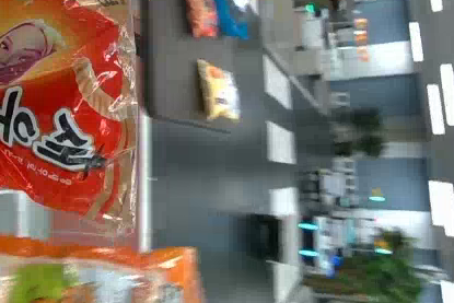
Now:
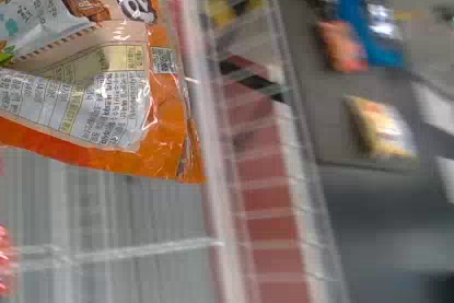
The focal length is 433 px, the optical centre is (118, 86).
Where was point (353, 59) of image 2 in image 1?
[210, 26]
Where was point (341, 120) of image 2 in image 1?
[188, 82]
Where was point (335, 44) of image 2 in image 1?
[198, 9]
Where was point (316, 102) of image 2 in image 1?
[169, 61]
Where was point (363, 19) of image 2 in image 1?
out of view
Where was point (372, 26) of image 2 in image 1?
out of view
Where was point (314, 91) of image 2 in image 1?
[169, 50]
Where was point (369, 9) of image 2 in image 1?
out of view
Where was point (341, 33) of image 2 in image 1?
out of view
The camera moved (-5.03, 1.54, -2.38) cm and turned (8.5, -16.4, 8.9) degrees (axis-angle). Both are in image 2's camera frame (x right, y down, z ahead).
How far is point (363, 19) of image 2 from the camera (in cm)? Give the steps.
In image 1: out of view, so can't triangulate
Depth ≈ 140.4 cm
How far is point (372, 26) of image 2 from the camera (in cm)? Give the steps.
In image 1: out of view, so can't triangulate
Depth ≈ 143.9 cm
